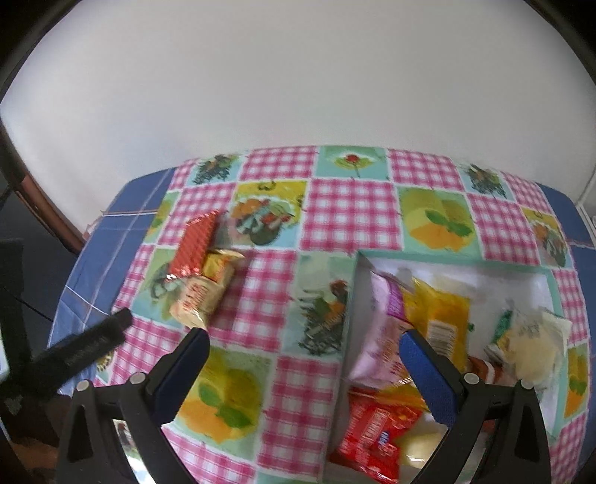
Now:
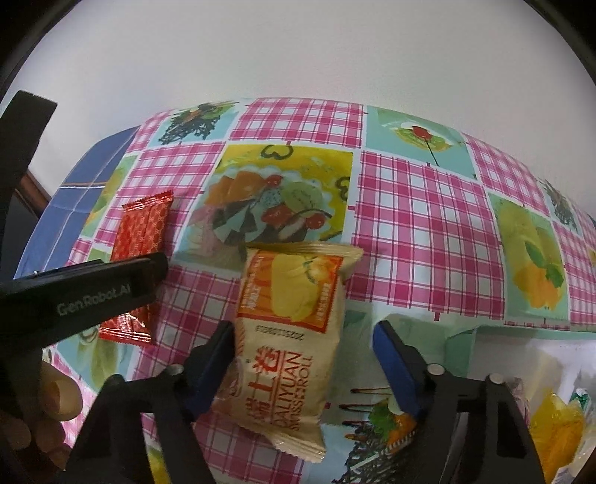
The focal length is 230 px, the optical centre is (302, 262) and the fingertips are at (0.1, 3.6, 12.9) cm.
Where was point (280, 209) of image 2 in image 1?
[268, 215]
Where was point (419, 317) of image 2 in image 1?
[338, 256]
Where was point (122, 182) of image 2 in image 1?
[171, 208]
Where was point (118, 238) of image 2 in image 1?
[183, 240]
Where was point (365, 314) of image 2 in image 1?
[310, 257]
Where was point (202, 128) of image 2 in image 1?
[221, 173]
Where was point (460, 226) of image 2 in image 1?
[369, 209]
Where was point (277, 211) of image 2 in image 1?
[267, 216]
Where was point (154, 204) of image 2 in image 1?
[204, 220]
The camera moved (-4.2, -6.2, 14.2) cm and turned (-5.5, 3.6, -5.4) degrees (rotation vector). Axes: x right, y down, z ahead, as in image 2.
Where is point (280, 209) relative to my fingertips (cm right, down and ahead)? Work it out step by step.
In image 1: (268, 215)
Lens distortion: too large to triangulate
Estimated depth: about 15.4 cm
Right of the camera: about -1.5 cm
Down from the camera: about -3.7 cm
From the fingertips = (right, down, depth) - fingertips = (-1.5, -3.7, 15.4) - (0.1, 3.6, 12.9) = (-1.6, -7.3, 2.5) cm
Would the fingertips close on that exact spot? no
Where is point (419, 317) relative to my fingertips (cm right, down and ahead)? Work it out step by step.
In image 1: (338, 256)
Lens distortion: too large to triangulate
Estimated depth: about 11.9 cm
Right of the camera: about 6.8 cm
Down from the camera: about 3.2 cm
From the fingertips = (right, down, depth) - fingertips = (6.8, 3.2, 11.9) - (0.1, 3.6, 12.9) = (6.7, -0.4, -1.0) cm
Would the fingertips close on that exact spot? no
